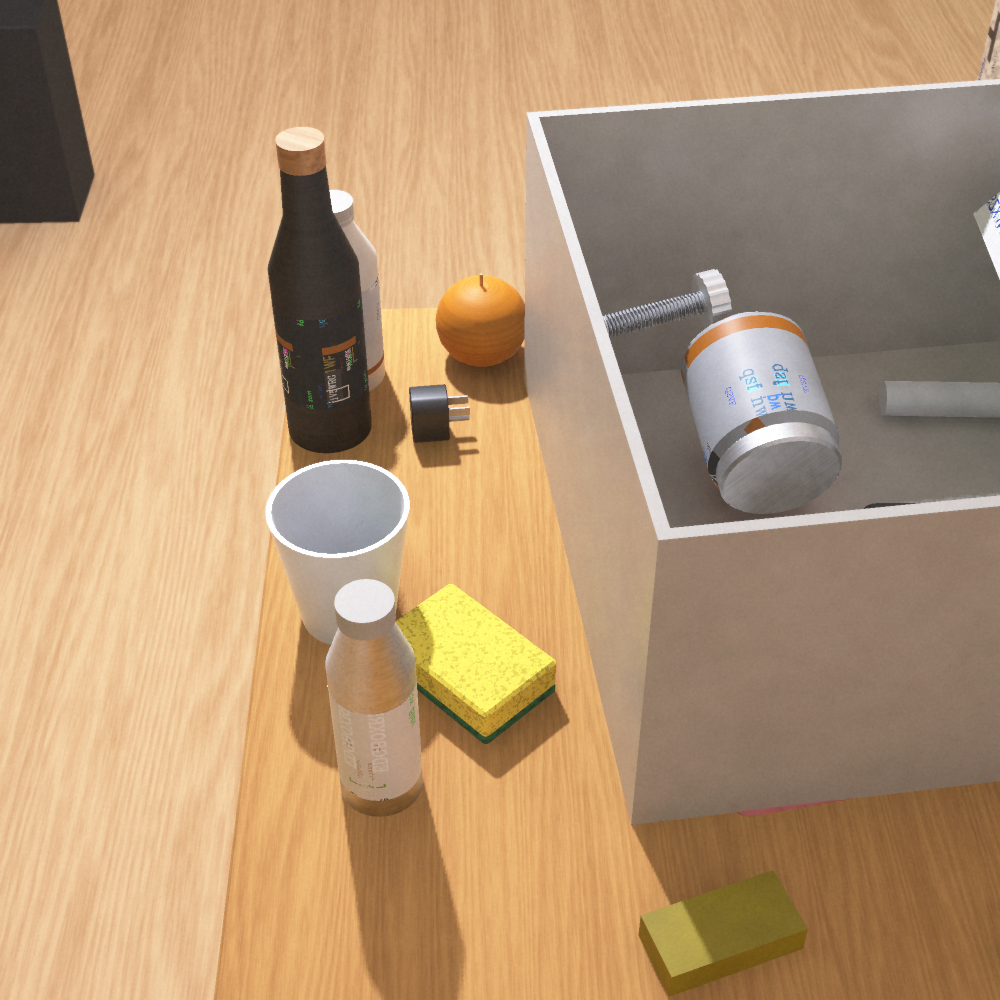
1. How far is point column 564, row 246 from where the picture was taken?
That's 863 mm.
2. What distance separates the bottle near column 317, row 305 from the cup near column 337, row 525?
Close to 147 mm.
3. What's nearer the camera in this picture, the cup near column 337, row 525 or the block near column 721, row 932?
The closer one is the block.
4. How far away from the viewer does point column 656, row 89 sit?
I'd say 3399 mm.
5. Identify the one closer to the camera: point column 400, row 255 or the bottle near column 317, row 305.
That's the bottle near column 317, row 305.
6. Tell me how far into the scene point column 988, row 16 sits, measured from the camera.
The depth is 3667 mm.
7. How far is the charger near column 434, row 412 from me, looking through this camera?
1039 mm from the camera.
